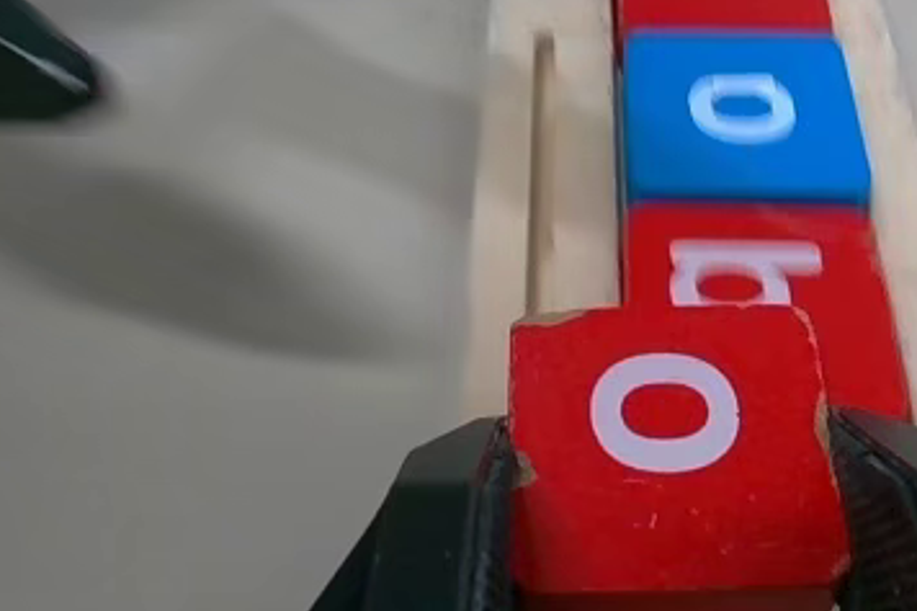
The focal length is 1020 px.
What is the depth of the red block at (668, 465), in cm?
9.1
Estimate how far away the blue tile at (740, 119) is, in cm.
13.3
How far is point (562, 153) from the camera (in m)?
0.140
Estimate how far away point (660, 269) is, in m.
0.120
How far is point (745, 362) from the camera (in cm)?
9.8
